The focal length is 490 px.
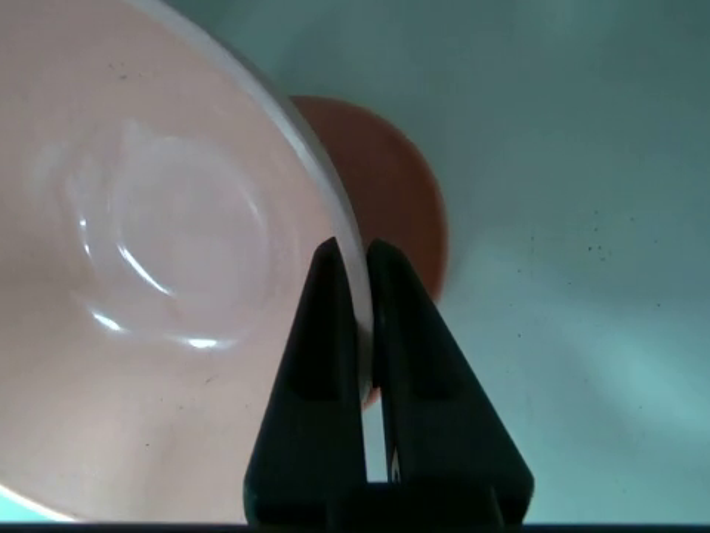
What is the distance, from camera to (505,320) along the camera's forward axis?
0.154 m

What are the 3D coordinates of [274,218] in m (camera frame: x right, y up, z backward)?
(-0.024, 0.014, -0.141)

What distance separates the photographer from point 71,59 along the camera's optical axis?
0.406ft

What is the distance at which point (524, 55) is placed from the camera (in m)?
0.191

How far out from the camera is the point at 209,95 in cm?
12.4

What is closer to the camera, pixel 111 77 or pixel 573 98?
pixel 111 77

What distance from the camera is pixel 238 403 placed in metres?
0.152

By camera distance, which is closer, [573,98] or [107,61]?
[107,61]

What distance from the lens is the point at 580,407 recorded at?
0.140m

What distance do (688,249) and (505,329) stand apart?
5.8 cm

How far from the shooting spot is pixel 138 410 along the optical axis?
158 millimetres

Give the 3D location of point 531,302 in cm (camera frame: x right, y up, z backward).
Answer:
(5.5, -1.2, -15.4)

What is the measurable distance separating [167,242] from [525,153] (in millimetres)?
129

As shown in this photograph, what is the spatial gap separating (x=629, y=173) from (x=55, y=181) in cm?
18.6

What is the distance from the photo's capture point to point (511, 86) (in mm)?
189

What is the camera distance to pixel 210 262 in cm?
15.5

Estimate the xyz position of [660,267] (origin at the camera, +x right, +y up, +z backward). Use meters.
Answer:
(0.091, 0.000, -0.148)

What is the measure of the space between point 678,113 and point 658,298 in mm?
68

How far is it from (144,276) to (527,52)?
166 mm
